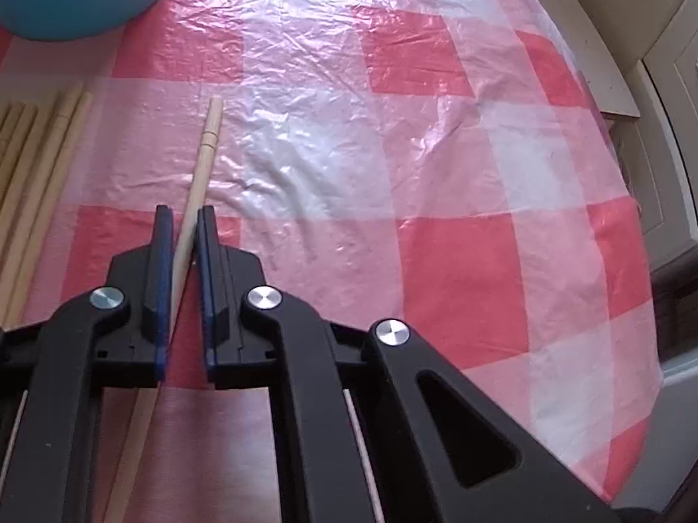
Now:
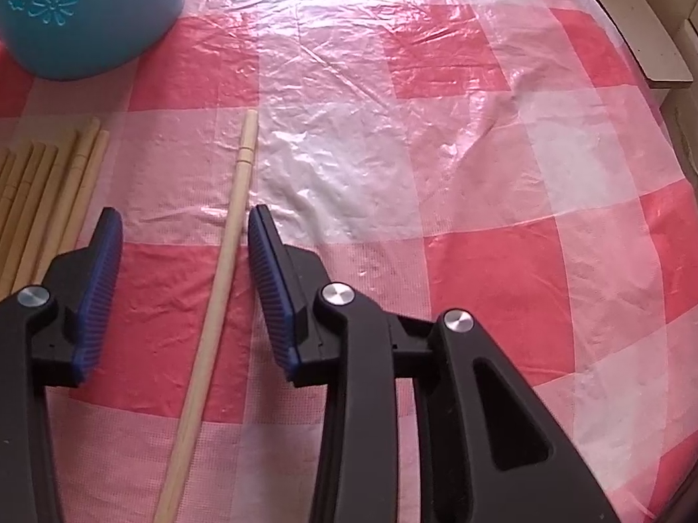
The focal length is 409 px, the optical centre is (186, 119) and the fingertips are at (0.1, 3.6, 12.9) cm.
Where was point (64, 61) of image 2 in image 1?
[48, 22]
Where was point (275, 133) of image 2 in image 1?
[258, 111]
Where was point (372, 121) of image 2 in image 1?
[349, 110]
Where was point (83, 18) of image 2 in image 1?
out of view
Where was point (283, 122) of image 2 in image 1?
[266, 102]
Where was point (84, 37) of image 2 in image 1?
out of view
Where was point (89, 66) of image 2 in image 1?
[73, 29]
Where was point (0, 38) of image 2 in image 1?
out of view
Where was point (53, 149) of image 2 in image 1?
[33, 109]
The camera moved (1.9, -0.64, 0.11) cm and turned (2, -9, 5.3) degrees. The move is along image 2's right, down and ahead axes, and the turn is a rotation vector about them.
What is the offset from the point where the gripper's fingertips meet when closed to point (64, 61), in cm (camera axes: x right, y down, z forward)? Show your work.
Same point in image 1: (48, 22)
Lens distortion: too large to triangulate
Estimated depth ≈ 17.9 cm
Right of the camera ≈ -5.5 cm
Down from the camera ≈ -2.7 cm
Offset = (right, down, depth) − fingertips = (-5.5, -2.7, 17.9) − (0.1, 3.6, 12.9) = (-5.6, -6.3, 5.0) cm
Is that point where the fingertips would close? no
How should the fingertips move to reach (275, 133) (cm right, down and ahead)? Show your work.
Same point in image 1: (258, 111)
Lens distortion: small
With the camera's turn undone = (258, 111) rotated by (-2, 9, -5.3) degrees = (326, 115)
Disparity in x = 326 − 275 = 51 px
Pixels from centre = 326 − 186 = 140 px
Depth = (focal length × move right − pixels from centre × move ahead) ÷ disparity = (409 × 1.9 − 140 × 0.11) ÷ 51 = (777.1 − 15.4) ÷ 51 = 761.7 ÷ 51 = 14.9 cm
Right of the camera = (x − centre x) × depth ÷ focal length = (275 − 186) × 14.9 ÷ 409 = 3.2 cm
Down from the camera = (y − centre y) × depth ÷ focal length = (133 − 119) × 14.9 ÷ 409 = 0.5 cm
Offset = (right, down, depth) − fingertips = (3.2, 0.5, 14.9) − (0.1, 3.6, 12.9) = (3.1, -3.1, 2.0) cm
Is that point where the fingertips would close? no
